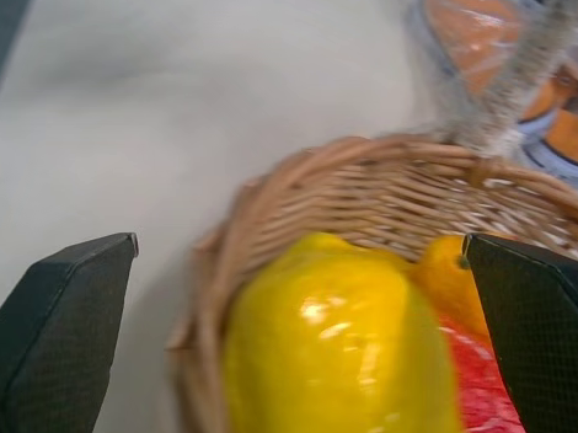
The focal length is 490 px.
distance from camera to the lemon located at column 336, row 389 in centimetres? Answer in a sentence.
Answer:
The lemon located at column 336, row 389 appears at a camera distance of 10.9 cm.
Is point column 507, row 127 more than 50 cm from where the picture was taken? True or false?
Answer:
False.
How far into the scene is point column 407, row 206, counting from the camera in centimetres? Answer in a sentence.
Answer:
The z-distance from the camera to point column 407, row 206 is 23.2 cm.
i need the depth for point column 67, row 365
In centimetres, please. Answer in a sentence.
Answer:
In camera coordinates, point column 67, row 365 has a depth of 6.7 cm.
